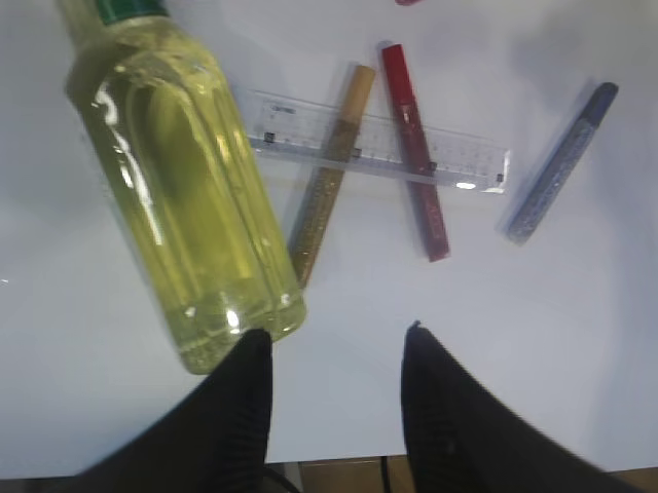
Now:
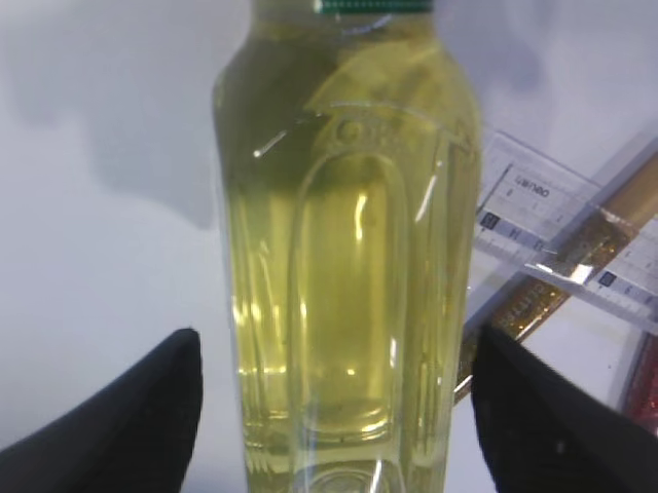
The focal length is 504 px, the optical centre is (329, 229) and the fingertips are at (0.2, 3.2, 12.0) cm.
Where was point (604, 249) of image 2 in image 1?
[345, 134]
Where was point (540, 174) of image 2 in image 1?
[284, 103]
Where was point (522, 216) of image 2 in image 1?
[286, 128]
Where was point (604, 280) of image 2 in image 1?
[356, 154]
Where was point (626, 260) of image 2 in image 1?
[363, 138]
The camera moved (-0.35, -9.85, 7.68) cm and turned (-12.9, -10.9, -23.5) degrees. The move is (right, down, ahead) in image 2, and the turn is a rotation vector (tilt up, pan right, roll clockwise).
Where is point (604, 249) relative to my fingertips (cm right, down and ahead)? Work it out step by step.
Same point in image 1: (345, 134)
Lens distortion: small
Without the rotation = (345, 134) rotated by (12.9, 10.9, 23.5) degrees = (511, 44)
Shift in y = 44 − 249 = -205 px
Pixels from centre = 44 − 229 = -185 px
Depth = (focal length × move down − pixels from centre × move ahead) ÷ shift = (504 × (-9.85) − (-185) × 7.68) ÷ (-205) = (-4964.4 − (-1420.8)) ÷ (-205) = -3543.6 ÷ (-205) = 17.3 cm
Right of the camera = (x − centre x) × depth ÷ focal length = (604 − 329) × 17.3 ÷ 504 = 9.4 cm
Down from the camera = (y − centre y) × depth ÷ focal length = (249 − 229) × 17.3 ÷ 504 = 0.7 cm
Offset = (right, down, depth) − fingertips = (9.4, 0.7, 17.3) − (0.2, 3.2, 12.0) = (9.2, -2.5, 5.3) cm
Between the fingers? no
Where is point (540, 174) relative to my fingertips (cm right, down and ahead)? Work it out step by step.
Same point in image 1: (284, 103)
Lens distortion: small
Without the rotation = (284, 103) rotated by (12.9, 10.9, 23.5) degrees = (463, -14)
Shift in y = -14 − 174 = -188 px
Pixels from centre = -14 − 229 = -243 px
Depth = (focal length × move down − pixels from centre × move ahead) ÷ shift = (504 × (-9.85) − (-243) × 7.68) ÷ (-188) = (-4964.4 − (-1866.24)) ÷ (-188) = -3098.16 ÷ (-188) = 16.5 cm
Right of the camera = (x − centre x) × depth ÷ focal length = (540 − 329) × 16.5 ÷ 504 = 6.9 cm
Down from the camera = (y − centre y) × depth ÷ focal length = (174 − 229) × 16.5 ÷ 504 = -1.8 cm
Offset = (right, down, depth) − fingertips = (6.9, -1.8, 16.5) − (0.2, 3.2, 12.0) = (6.7, -5.0, 4.5) cm
Between the fingers? no
